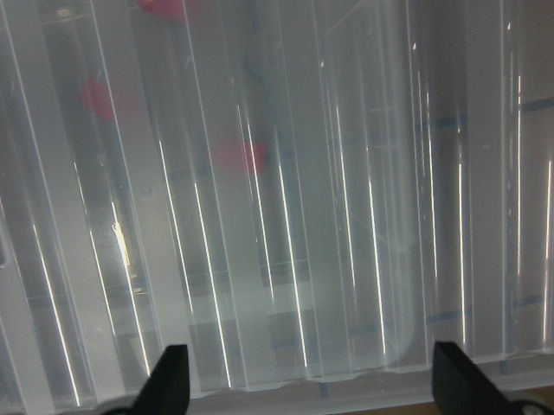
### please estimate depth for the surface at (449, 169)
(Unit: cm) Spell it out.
Forty-seven centimetres

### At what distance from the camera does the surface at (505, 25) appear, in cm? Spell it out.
Forty-three centimetres

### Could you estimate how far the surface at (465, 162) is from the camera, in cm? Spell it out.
Forty-seven centimetres

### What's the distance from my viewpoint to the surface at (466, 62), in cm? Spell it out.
Forty-four centimetres

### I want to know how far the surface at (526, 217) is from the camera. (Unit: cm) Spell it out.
Forty-eight centimetres

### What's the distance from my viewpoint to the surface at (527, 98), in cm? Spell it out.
Forty-five centimetres

